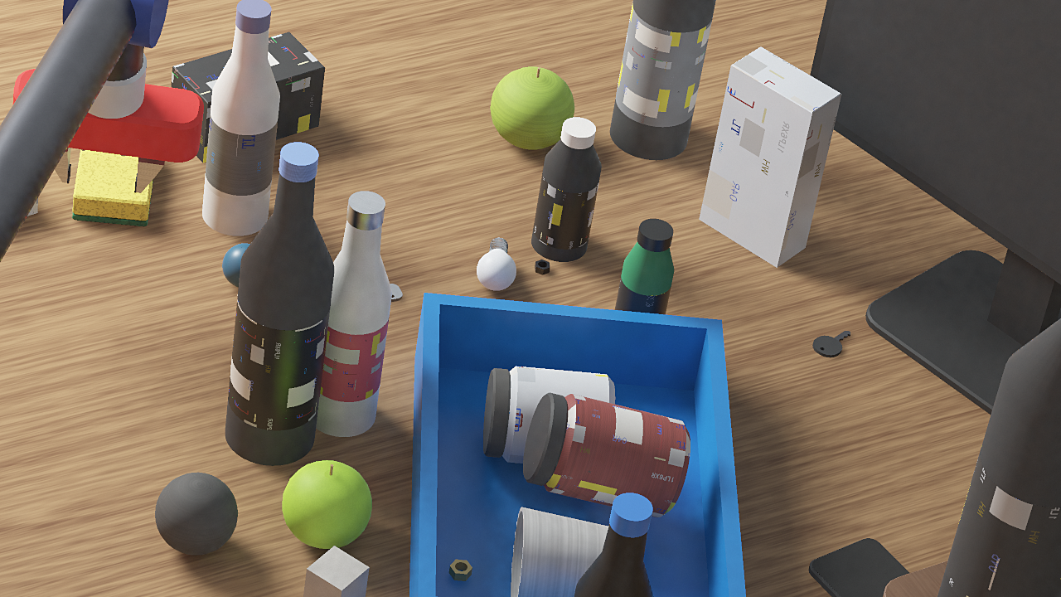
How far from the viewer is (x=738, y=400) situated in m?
2.89

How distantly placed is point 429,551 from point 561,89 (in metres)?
0.65

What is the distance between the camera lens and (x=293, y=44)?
3.09 metres

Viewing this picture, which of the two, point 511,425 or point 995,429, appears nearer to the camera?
point 995,429

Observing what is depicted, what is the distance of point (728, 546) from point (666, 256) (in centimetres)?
31.6

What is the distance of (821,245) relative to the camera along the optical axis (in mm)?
3078

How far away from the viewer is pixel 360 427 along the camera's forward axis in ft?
9.15

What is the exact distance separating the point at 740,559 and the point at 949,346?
435 mm

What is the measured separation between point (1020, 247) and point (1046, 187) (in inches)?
2.91

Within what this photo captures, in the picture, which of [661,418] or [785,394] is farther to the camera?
[785,394]

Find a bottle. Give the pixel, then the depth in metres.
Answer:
(281,323), 2.651 metres

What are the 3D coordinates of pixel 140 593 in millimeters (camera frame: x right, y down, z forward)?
(-311, 235, 2619)

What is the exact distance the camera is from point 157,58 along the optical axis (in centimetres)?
316.7

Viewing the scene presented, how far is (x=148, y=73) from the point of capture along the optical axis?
3.15m

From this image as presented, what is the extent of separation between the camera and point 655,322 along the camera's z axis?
2842mm

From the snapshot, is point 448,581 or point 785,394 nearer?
point 448,581

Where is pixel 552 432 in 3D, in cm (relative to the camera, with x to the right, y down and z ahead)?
(1.8, 10.8, 265.4)

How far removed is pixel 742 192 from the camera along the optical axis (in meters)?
3.03
